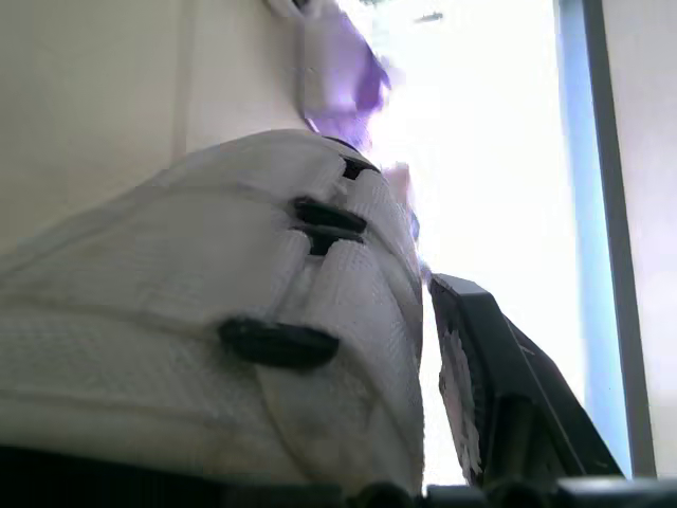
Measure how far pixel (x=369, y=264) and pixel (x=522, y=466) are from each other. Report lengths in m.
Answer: 0.041 metres.
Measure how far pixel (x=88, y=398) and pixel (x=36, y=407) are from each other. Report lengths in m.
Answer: 0.008 metres.
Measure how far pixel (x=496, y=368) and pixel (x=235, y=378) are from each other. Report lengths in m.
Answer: 0.040 metres.
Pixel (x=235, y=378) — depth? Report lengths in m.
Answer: 0.063 metres.
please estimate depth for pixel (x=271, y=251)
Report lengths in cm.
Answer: 7.6 centimetres.
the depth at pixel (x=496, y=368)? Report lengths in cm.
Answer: 6.3 centimetres.
